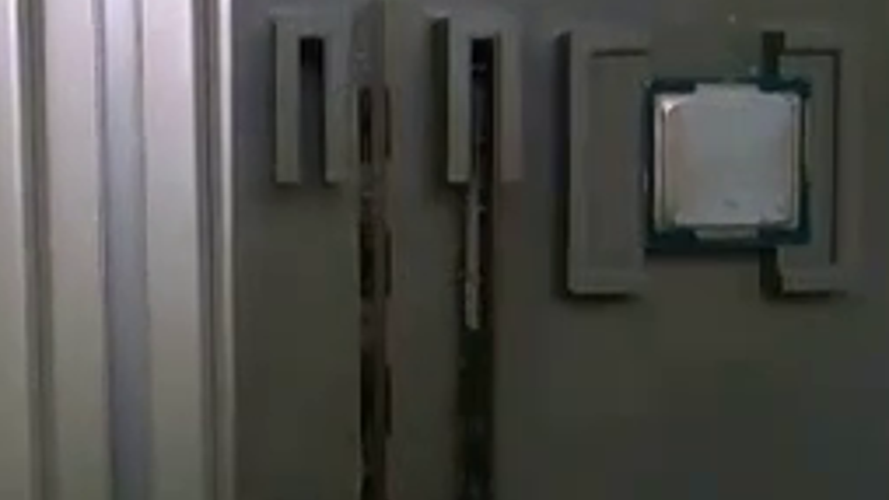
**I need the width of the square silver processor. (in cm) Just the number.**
3.3

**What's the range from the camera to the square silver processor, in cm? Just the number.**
29.6

